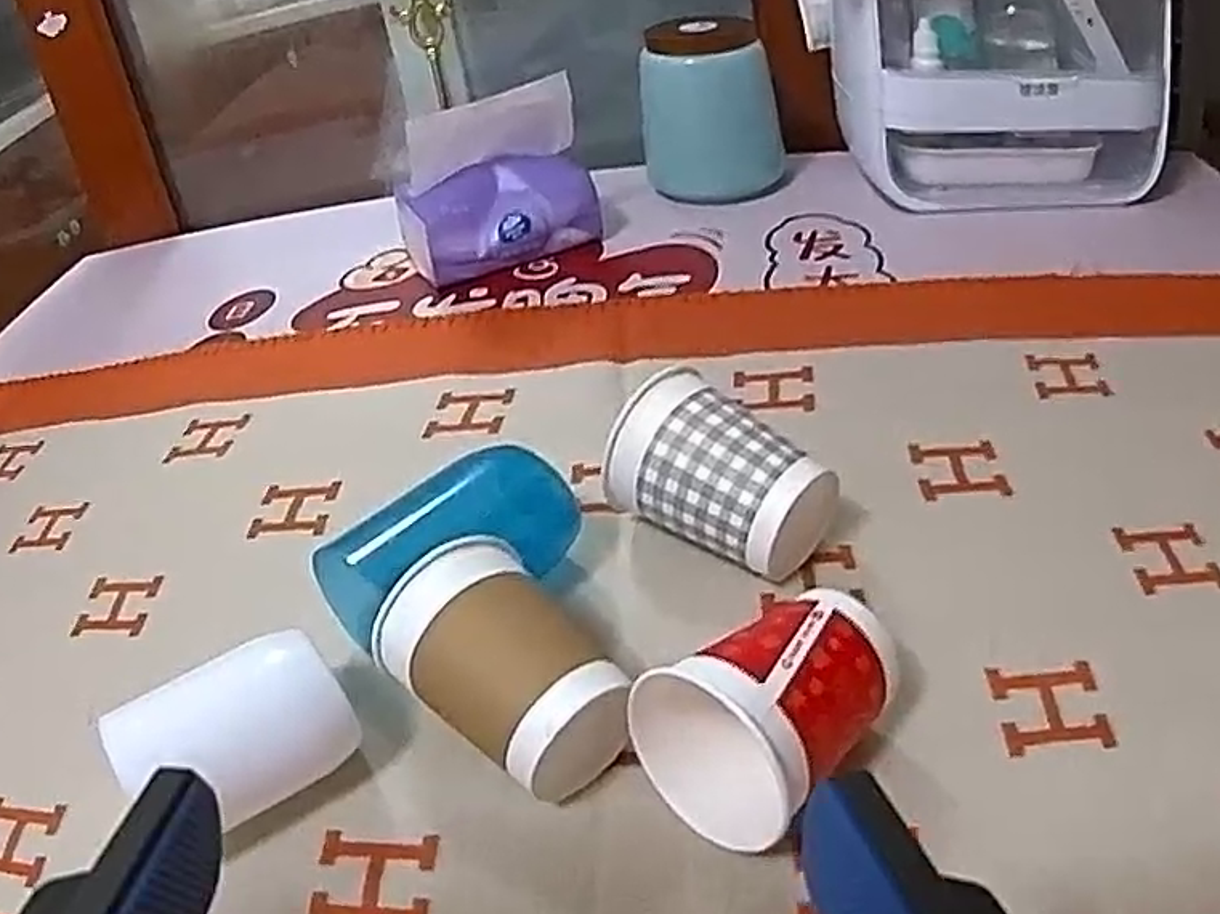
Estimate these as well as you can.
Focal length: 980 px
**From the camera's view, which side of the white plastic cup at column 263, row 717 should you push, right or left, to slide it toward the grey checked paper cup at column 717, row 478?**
Left

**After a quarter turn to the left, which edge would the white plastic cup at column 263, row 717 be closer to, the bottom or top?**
Bottom

